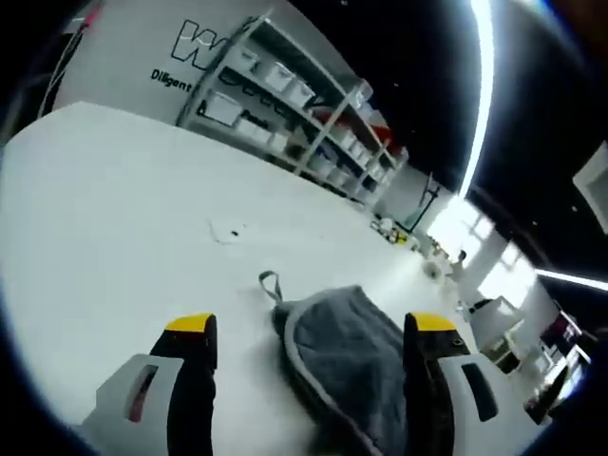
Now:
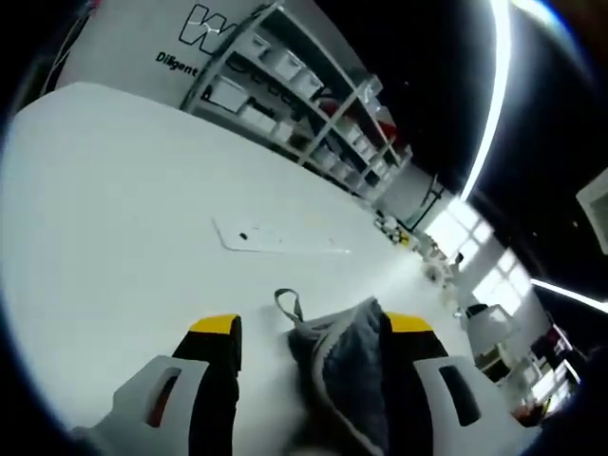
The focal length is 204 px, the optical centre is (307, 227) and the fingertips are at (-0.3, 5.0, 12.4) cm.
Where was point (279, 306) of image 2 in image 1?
[263, 287]
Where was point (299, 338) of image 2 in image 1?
[280, 314]
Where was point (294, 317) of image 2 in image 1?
[276, 296]
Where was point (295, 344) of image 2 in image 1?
[277, 319]
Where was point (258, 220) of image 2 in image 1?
[248, 219]
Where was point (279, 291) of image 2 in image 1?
[263, 274]
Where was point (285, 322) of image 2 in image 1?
[268, 301]
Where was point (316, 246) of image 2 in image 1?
[305, 240]
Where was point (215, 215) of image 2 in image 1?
[208, 214]
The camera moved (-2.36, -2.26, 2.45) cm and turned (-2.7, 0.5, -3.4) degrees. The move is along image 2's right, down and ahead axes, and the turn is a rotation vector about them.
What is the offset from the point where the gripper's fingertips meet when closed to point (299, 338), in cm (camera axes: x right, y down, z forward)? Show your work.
In image 1: (280, 314)
Lens distortion: too large to triangulate
Depth by eye ≈ 14.8 cm
Right of the camera ≈ -0.6 cm
Down from the camera ≈ 9.0 cm
From the fingertips = (right, down, depth) - fingertips = (-0.6, 9.0, 14.8) - (-0.3, 5.0, 12.4) = (-0.3, 4.0, 2.4) cm
Between the fingers? no
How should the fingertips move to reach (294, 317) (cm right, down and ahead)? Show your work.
In image 1: (276, 296)
Lens distortion: too large to triangulate
Depth by eye ≈ 15.5 cm
Right of the camera ≈ -1.0 cm
Down from the camera ≈ 7.4 cm
From the fingertips = (right, down, depth) - fingertips = (-1.0, 7.4, 15.5) - (-0.3, 5.0, 12.4) = (-0.7, 2.4, 3.1) cm
Between the fingers? no
